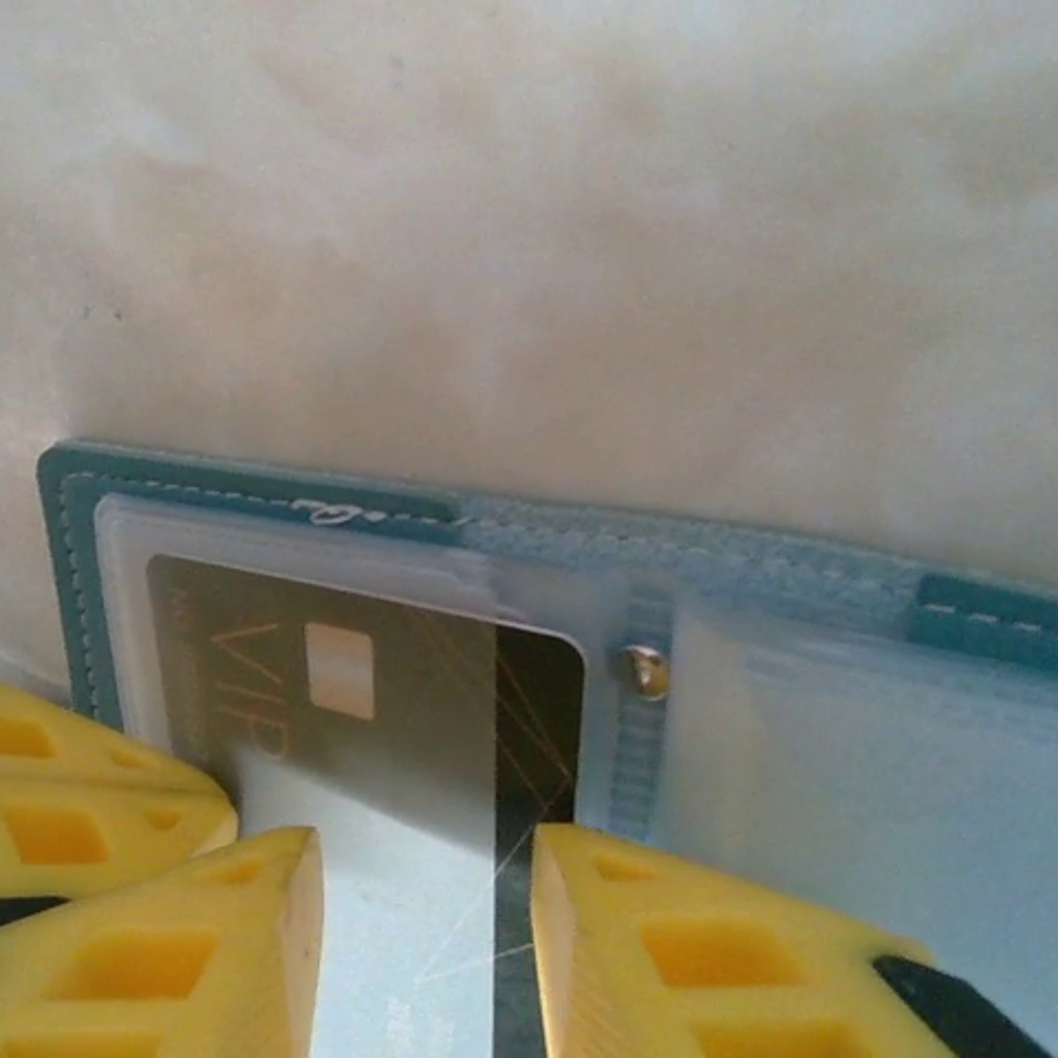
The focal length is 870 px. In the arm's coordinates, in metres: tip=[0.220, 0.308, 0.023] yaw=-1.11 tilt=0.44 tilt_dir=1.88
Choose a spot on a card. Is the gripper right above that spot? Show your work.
Card: at (347, 664)
Going straight down, the gripper lands at: (464, 809)
Gap right in the image ~ -0.016 m
Gap up in the image ~ 0.016 m
Image right, in the arm's axes = (cos(yaw), sin(yaw)) = (cos(-1.11), sin(-1.11)) = (0.445, -0.896)
Image up, in the arm's axes = (-sin(yaw), cos(yaw)) = (0.896, 0.445)
Move = gap right * image right + gap up * image up = -0.016 * (0.445, -0.896) + 0.016 * (0.896, 0.445) = (0.007, 0.021) m
New position = tip + move = (0.220, 0.308) + (0.007, 0.021) = (0.227, 0.329) m
Length of the move = sqrt(0.007**2 + 0.021**2) = 0.022 m
Lined up (within 0.02 m)? 0.022 >= 0.02, so no
